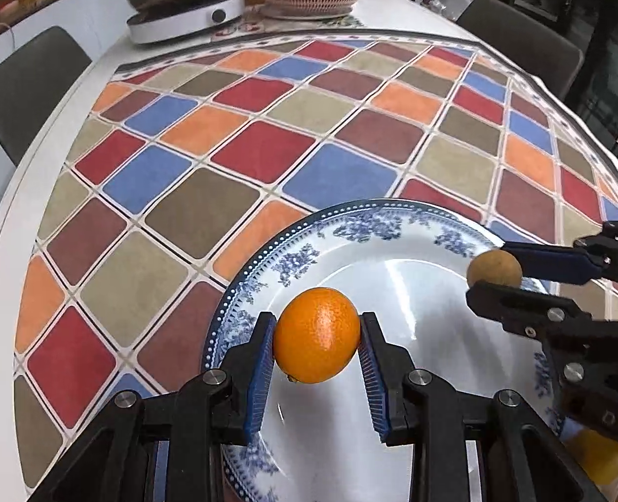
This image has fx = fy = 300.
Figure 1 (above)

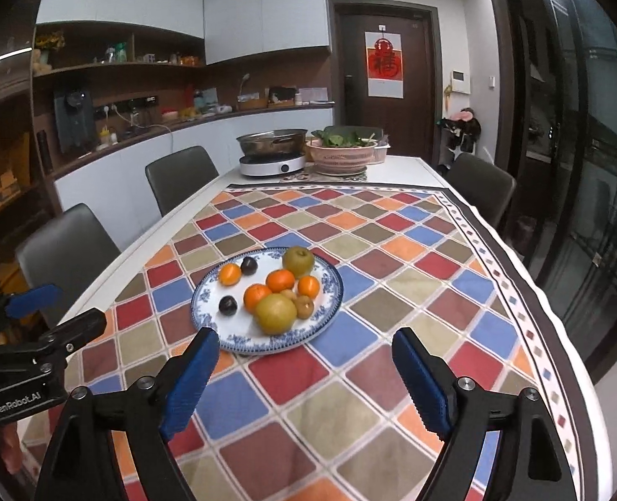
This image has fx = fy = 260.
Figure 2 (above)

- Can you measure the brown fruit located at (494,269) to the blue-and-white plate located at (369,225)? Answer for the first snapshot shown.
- 8.6cm.
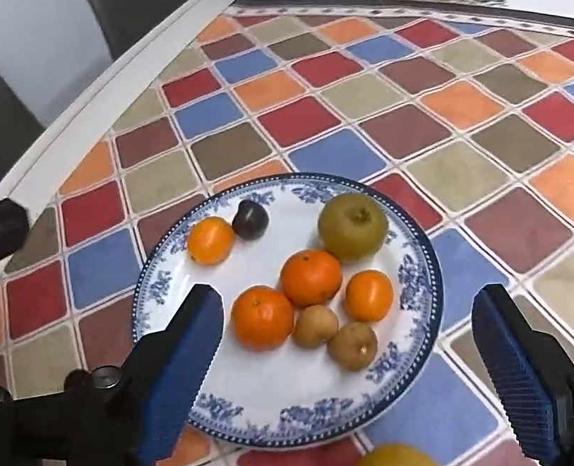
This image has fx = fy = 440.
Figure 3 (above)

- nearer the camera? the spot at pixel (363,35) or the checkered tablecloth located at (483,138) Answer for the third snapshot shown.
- The checkered tablecloth located at (483,138).
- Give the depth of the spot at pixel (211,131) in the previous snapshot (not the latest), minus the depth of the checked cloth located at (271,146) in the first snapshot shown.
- 142.6cm.
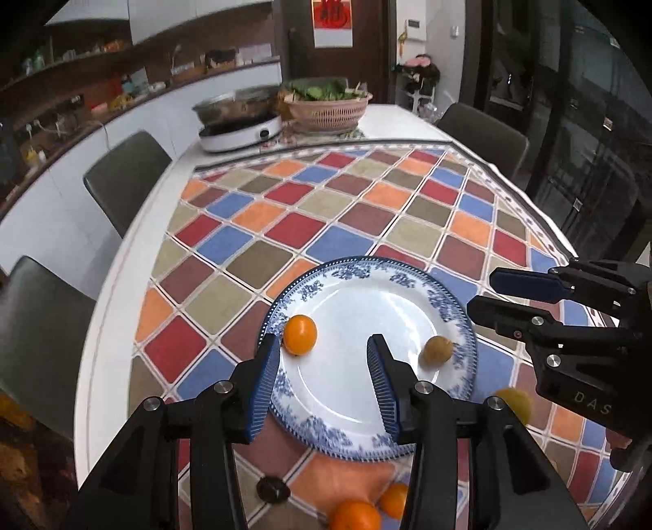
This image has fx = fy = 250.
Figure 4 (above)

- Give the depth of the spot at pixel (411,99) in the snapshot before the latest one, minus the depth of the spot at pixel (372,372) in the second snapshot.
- 17.4cm.
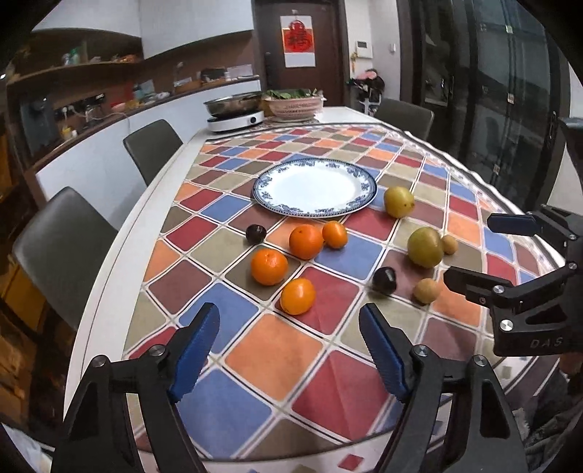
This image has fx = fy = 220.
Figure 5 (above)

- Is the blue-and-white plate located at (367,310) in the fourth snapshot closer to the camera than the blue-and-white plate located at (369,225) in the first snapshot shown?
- No.
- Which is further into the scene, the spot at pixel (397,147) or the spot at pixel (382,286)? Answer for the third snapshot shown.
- The spot at pixel (397,147).
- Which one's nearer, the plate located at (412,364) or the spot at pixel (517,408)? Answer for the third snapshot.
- The spot at pixel (517,408).
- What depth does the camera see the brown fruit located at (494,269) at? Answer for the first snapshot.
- 12.1cm.
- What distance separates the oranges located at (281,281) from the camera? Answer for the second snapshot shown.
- 34.5cm.
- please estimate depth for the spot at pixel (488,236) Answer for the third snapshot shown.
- 30.5cm.
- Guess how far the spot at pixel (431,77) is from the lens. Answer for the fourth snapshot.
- 135.7cm.
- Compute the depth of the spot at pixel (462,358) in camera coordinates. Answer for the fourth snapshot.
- 20.8cm.
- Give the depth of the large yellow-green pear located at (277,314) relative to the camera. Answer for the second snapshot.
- 28.3cm.
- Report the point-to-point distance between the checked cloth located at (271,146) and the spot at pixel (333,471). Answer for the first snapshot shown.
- 23.9cm.
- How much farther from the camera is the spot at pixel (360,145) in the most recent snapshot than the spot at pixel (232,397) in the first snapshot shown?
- 49.5cm.
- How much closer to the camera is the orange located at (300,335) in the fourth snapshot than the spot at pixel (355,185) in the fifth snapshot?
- 15.9cm.
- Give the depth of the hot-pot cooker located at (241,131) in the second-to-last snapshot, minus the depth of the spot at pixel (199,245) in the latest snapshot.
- 22.9cm.
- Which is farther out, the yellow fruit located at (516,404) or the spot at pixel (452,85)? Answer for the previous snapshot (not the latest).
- The spot at pixel (452,85).
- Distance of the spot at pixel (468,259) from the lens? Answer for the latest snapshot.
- 23.8cm.
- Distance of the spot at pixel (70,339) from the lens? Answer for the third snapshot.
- 31.2cm.
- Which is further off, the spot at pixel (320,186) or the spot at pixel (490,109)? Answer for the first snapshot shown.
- The spot at pixel (490,109).
